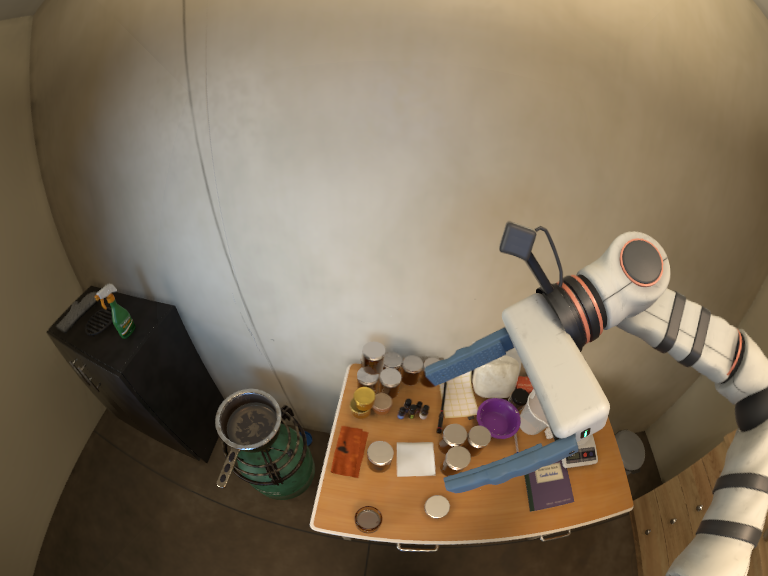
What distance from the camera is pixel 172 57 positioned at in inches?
17.70

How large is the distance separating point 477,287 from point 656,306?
1.912 ft

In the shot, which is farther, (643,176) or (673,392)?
(673,392)

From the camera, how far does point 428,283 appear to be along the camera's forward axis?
0.797 meters

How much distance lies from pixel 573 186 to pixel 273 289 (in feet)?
2.975

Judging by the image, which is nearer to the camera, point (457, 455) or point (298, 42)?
point (298, 42)

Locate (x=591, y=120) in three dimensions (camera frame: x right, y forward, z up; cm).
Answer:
(48.6, 47.4, 39.2)

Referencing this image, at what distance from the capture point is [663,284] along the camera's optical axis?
0.161 meters

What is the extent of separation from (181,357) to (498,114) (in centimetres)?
142.6

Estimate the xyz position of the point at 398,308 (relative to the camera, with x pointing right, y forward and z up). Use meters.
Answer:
(0.043, 0.861, -0.061)

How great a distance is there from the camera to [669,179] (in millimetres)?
492

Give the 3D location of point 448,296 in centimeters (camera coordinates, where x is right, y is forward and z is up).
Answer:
(18.5, 81.5, -2.4)

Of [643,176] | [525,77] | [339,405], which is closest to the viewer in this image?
[525,77]

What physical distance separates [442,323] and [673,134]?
0.925 meters

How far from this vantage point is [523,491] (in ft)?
2.089

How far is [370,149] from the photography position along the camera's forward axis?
1.972ft

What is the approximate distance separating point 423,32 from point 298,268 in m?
0.692

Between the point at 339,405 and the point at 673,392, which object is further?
the point at 673,392

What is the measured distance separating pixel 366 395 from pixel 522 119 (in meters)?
0.840

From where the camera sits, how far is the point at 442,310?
84.8 cm

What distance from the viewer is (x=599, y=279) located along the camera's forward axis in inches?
7.52

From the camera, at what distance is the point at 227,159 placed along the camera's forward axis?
63.3 cm

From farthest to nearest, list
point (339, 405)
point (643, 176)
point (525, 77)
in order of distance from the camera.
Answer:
point (339, 405), point (643, 176), point (525, 77)
